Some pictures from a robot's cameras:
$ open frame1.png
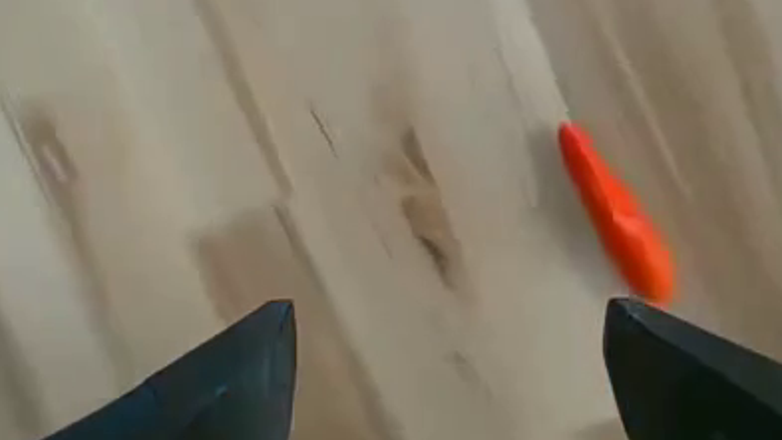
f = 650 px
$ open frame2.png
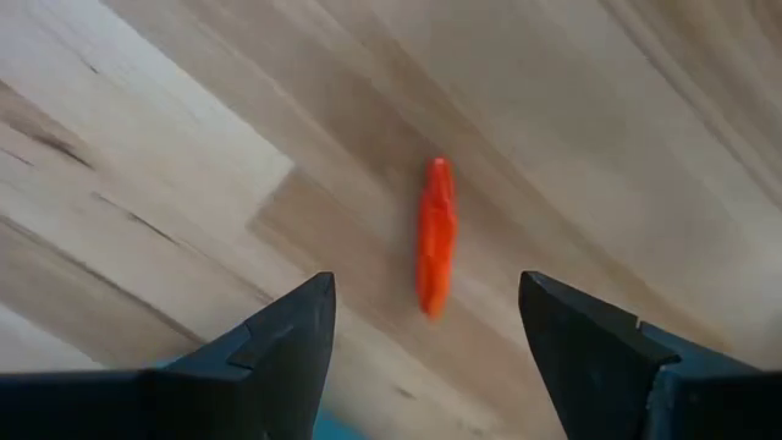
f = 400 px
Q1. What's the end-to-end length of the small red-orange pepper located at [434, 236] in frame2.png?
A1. 2.3 inches

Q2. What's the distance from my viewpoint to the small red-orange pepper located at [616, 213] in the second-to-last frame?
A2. 7.2 inches

